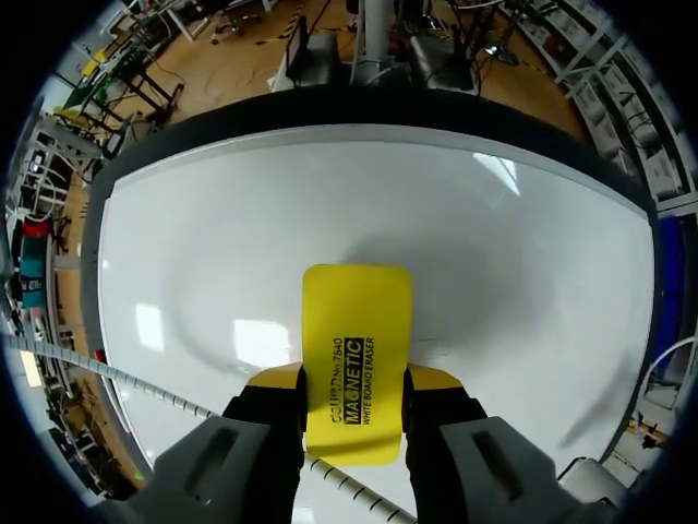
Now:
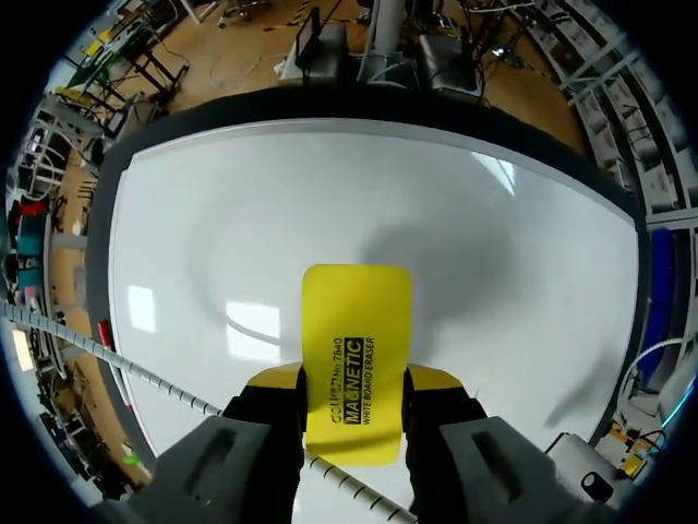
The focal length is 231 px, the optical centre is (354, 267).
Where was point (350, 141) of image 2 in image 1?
[341, 148]
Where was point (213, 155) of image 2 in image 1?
[202, 172]
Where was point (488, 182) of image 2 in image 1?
[493, 184]
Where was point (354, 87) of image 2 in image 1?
[344, 91]
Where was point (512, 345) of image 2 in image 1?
[525, 357]
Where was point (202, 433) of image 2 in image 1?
on the gripper
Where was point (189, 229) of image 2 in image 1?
[181, 250]
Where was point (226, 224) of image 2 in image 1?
[217, 244]
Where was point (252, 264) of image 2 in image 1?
[245, 286]
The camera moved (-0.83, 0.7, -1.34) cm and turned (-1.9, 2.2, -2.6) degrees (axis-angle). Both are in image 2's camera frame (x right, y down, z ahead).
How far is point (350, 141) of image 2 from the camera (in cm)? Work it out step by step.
In image 1: (341, 148)
Lens distortion: too large to triangulate
Depth by eye ≈ 17.3 cm
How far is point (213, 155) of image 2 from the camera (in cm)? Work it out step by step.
In image 1: (202, 172)
Lens distortion: too large to triangulate
Depth by eye ≈ 17.3 cm
